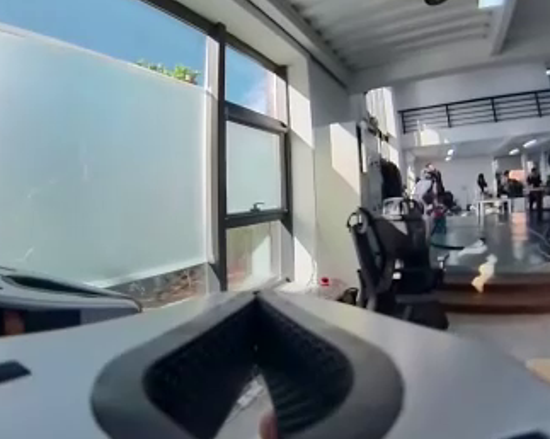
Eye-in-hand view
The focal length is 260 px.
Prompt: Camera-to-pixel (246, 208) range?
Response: about 2.00 m

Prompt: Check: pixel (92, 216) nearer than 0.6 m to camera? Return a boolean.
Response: false

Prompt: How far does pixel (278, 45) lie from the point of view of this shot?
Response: about 1.85 m

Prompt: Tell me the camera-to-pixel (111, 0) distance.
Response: about 0.95 m

